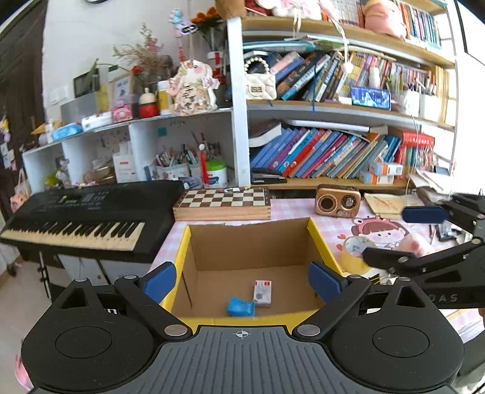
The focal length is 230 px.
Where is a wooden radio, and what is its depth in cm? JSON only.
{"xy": [338, 201], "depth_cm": 61.6}
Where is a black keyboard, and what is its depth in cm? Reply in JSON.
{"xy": [90, 212], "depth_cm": 65.0}
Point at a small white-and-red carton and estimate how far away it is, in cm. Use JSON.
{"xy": [262, 292], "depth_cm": 38.5}
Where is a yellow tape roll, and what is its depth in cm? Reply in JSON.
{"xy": [356, 248], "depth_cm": 48.1}
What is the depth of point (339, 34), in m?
0.541
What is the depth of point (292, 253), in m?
0.448
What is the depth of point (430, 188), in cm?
61.6
